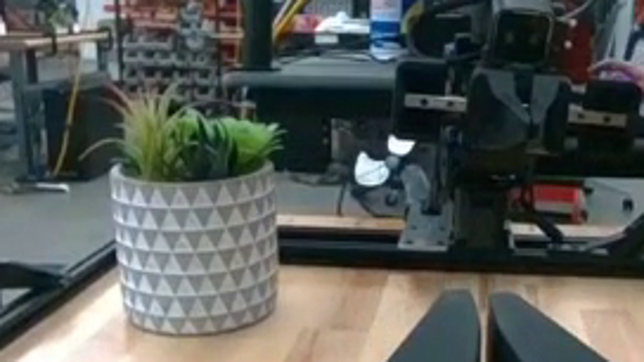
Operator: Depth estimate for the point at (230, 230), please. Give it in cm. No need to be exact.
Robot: ~48 centimetres.
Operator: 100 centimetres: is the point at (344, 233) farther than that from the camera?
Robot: No.
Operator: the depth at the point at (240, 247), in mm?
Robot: ~483 millimetres.
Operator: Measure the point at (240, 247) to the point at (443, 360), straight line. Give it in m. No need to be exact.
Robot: ~0.41 metres.
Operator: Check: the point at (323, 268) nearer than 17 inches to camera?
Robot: No.
